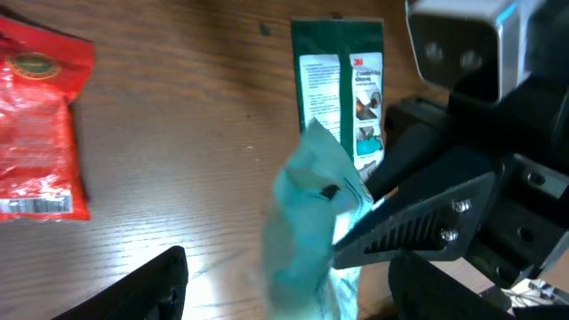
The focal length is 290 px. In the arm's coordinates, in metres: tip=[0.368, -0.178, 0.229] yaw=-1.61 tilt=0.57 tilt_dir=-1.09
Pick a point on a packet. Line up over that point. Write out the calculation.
Packet: pixel (46, 58)
Spot straight below the gripper: (174, 154)
Gap right in the image: about -0.091 m
Gap up in the image: about 0.085 m
Image right, in the arm's axes = (cos(yaw), sin(yaw)) = (cos(-1.61), sin(-1.61)) = (-0.039, -0.999)
Image up, in the arm's axes = (-sin(yaw), cos(yaw)) = (0.999, -0.039)
Move = gap right * image right + gap up * image up = -0.091 * (-0.039, -0.999) + 0.085 * (0.999, -0.039) = (0.088, 0.088) m
Target = tip + move = (0.368, -0.178) + (0.088, 0.088) = (0.456, -0.090) m
Length of the move = sqrt(0.088^2 + 0.088^2) = 0.124 m
Lined up already (within 0.02 m)? 0.124 >= 0.02, so no
